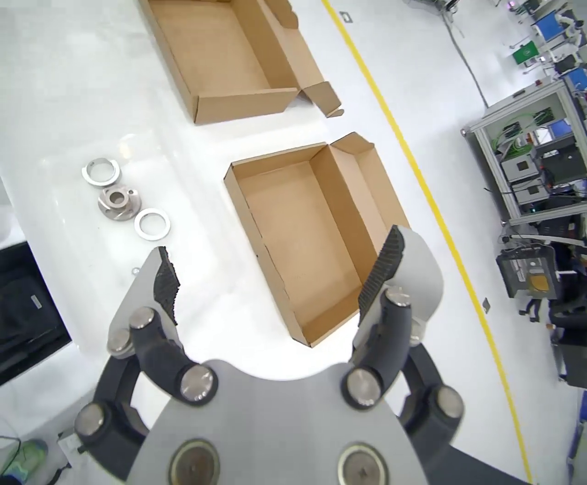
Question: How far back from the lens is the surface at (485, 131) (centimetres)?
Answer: 219.9 centimetres.

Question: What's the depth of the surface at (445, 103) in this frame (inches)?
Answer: 88.8 inches.

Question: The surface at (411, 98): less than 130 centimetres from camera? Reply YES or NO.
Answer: NO.

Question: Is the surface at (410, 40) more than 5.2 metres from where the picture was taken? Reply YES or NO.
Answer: NO.

